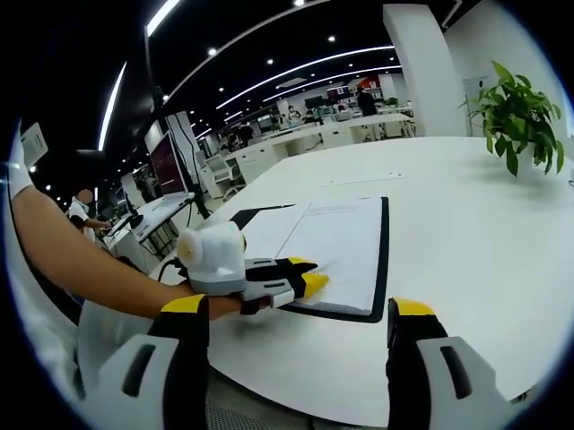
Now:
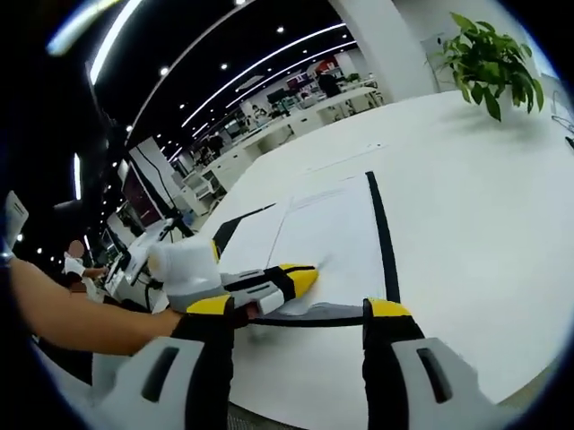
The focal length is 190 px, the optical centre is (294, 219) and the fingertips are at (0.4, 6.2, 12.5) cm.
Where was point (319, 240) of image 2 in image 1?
[328, 246]
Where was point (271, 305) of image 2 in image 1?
[282, 301]
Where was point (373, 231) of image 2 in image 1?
[375, 251]
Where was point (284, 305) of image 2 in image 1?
[293, 301]
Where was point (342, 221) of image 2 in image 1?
[351, 235]
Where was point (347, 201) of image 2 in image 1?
[358, 218]
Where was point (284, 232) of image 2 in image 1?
[298, 232]
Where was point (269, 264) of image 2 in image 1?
[279, 255]
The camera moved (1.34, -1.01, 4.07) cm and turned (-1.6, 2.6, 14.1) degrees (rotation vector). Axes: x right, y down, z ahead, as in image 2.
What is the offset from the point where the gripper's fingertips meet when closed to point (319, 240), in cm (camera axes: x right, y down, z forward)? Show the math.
In image 1: (328, 246)
Lens distortion: small
With the camera's turn undone = (328, 246) rotated by (1.6, -2.6, -14.1) degrees = (324, 233)
Parallax in y = 233 − 240 = -7 px, too small to triangulate
Depth by eye ≈ 29.6 cm
Right of the camera = (x − centre x) × depth / focal length = (319 − 294) × 29.6 / 190 = 3.9 cm
Down from the camera = (y − centre y) × depth / focal length = (240 − 219) × 29.6 / 190 = 3.3 cm
From the fingertips = (right, down, depth) − fingertips = (3.9, 3.3, 29.6) − (0.4, 6.2, 12.5) = (3.5, -2.9, 17.1) cm
Would closing now pinch that exact spot? no
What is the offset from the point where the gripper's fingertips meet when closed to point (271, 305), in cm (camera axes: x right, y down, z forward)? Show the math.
In image 1: (282, 301)
Lens distortion: too large to triangulate
Depth by eye ≈ 18.6 cm
Right of the camera ≈ -2.5 cm
Down from the camera ≈ 9.2 cm
From the fingertips = (right, down, depth) − fingertips = (-2.5, 9.2, 18.6) − (0.4, 6.2, 12.5) = (-2.9, 3.0, 6.1) cm
Would closing now pinch that exact spot? no
